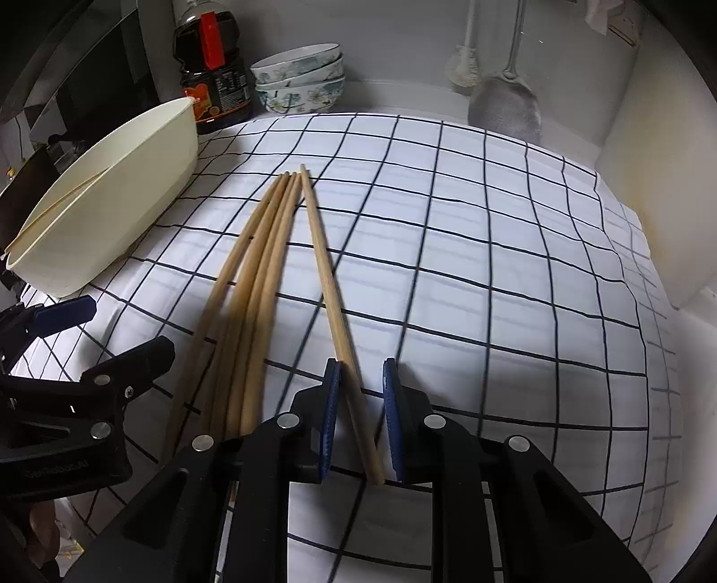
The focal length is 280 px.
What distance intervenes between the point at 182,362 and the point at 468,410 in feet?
0.51

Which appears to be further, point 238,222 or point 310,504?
point 238,222

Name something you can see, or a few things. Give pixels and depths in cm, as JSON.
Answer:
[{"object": "checked cloth", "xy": [493, 269], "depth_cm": 16.2}]

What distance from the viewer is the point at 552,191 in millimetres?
207

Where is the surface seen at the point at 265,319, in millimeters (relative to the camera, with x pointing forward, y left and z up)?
(142, 50, -8)

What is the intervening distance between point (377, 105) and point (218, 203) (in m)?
0.28

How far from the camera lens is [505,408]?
0.12 m

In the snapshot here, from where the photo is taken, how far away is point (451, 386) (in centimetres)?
12.5

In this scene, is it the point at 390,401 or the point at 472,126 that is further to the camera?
the point at 472,126

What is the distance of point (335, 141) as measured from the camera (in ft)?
0.79

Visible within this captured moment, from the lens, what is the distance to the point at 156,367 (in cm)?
10.0

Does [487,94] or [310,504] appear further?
[487,94]

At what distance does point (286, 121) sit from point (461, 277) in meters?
0.26

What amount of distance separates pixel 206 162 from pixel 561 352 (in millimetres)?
371

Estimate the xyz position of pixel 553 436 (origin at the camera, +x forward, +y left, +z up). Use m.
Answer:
(0.106, -0.100, -0.068)

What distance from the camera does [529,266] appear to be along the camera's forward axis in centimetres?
16.2

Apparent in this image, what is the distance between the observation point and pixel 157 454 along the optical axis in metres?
0.10

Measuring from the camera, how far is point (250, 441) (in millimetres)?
66
